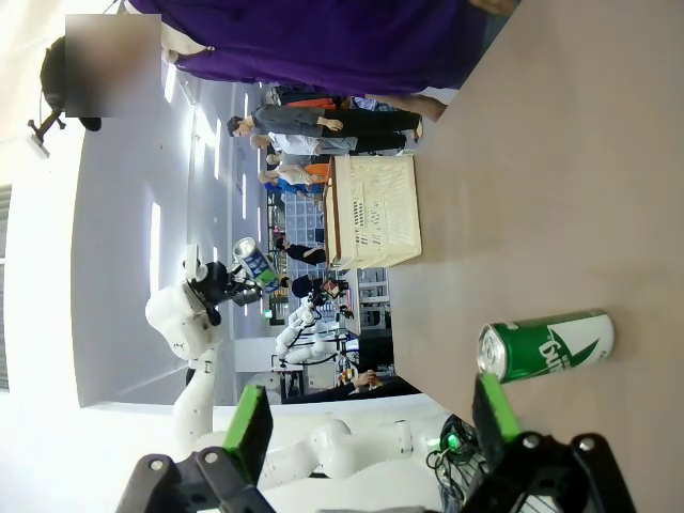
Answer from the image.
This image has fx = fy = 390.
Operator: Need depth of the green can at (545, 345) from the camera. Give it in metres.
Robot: 0.277
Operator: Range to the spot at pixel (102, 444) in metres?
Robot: 1.460
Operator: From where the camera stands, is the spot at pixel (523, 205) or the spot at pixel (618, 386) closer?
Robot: spot at pixel (618, 386)
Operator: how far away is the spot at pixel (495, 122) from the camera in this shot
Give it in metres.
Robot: 0.547
